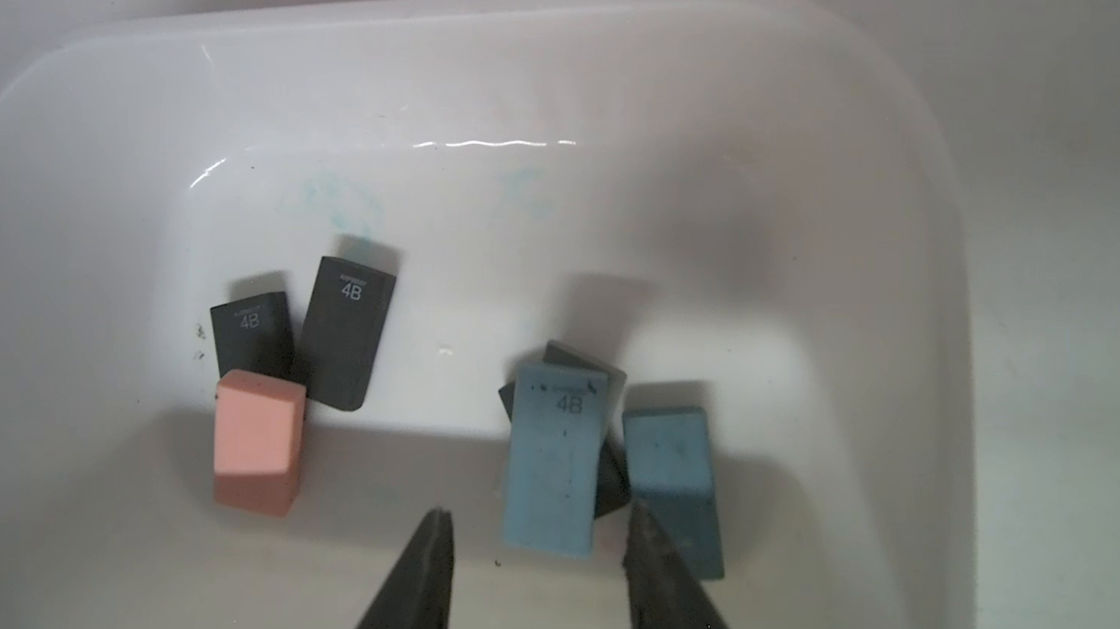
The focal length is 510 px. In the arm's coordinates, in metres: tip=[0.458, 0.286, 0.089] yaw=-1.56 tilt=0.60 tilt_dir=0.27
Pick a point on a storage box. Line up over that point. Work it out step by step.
Storage box: at (62, 131)
Where the gripper would land: (567, 465)
Offset right in the picture ≈ -0.148 m
Offset up in the picture ≈ 0.088 m
Picture right, in the arm's axes = (cos(yaw), sin(yaw)) = (cos(-1.56), sin(-1.56)) = (0.011, -1.000)
Picture up, in the arm's axes = (-sin(yaw), cos(yaw)) = (1.000, 0.011)
Move = offset right × picture right + offset up × picture up = -0.148 × (0.011, -1.000) + 0.088 × (1.000, 0.011) = (0.086, 0.149) m
Goal = tip + move = (0.458, 0.286) + (0.086, 0.149) = (0.544, 0.435) m
Length of the move = √(0.086² + 0.149²) = 0.172 m
Lined up already (within 0.02 m)? 0.172 ≥ 0.02, so no
